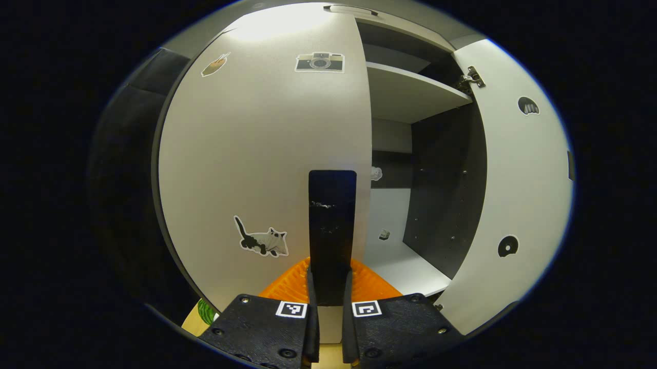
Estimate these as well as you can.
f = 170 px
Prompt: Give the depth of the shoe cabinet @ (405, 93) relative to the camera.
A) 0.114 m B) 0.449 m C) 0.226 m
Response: C)

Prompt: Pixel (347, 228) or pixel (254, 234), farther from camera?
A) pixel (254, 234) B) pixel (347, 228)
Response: A)

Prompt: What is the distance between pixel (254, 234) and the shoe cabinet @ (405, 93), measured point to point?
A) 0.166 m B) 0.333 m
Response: B)

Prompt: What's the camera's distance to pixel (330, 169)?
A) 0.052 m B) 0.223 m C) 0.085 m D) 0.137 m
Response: D)

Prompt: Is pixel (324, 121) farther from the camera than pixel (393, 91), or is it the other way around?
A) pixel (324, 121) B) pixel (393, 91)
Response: B)

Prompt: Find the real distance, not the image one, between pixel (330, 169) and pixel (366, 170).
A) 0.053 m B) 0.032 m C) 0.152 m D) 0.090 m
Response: B)

